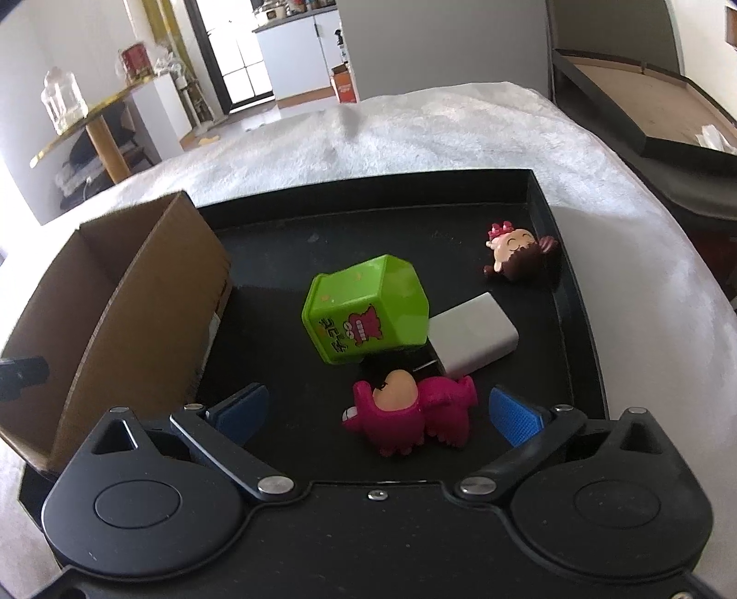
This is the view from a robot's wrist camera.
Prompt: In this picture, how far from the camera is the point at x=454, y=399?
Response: Around 14.2 centimetres.

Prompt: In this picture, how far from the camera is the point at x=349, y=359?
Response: Around 16.6 centimetres.

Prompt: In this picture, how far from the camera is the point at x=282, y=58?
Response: Around 198.6 centimetres.

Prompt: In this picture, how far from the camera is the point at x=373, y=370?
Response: Around 18.0 centimetres.

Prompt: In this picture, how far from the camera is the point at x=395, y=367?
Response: Around 17.4 centimetres.

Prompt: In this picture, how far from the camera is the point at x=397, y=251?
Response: Around 24.1 centimetres.

